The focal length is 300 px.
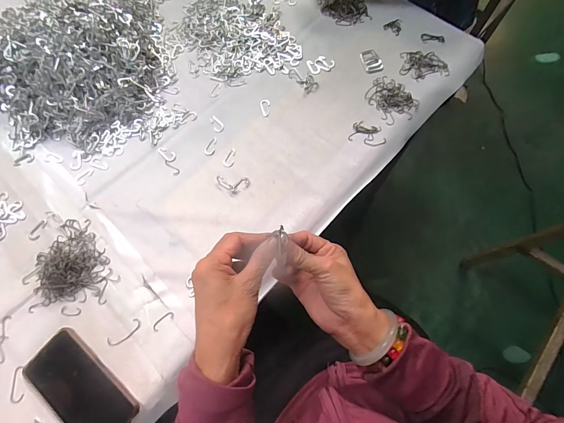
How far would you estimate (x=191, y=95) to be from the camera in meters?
0.600

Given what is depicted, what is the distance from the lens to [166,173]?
538 millimetres

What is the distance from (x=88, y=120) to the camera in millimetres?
555

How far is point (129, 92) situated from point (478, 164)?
5.045 ft

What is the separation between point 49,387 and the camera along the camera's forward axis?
42.2 centimetres

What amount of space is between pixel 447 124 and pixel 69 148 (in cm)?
171.9

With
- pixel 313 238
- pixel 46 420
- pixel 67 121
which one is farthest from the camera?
pixel 67 121

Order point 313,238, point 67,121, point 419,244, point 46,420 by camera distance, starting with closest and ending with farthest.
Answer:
point 313,238
point 46,420
point 67,121
point 419,244

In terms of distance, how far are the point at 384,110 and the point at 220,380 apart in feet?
1.709

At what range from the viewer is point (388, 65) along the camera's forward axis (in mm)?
609

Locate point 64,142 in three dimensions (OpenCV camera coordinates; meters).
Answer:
(-0.410, -0.130, 0.570)

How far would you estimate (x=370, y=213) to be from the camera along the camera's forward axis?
127.1 centimetres

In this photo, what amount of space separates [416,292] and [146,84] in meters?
1.156

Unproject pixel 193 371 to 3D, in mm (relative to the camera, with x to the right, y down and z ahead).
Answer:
(-73, 133, 251)

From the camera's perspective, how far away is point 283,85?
60.2cm

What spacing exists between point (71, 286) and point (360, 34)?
0.714 meters

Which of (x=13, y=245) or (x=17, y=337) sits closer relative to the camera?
(x=17, y=337)

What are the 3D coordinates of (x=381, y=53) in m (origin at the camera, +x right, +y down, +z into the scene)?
(0.203, -0.324, 0.620)

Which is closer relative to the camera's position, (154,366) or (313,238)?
(313,238)

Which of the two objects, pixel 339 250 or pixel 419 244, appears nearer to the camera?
pixel 339 250

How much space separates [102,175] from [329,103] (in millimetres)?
439

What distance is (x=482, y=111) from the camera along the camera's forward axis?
1.457m

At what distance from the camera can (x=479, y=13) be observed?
111.3 cm
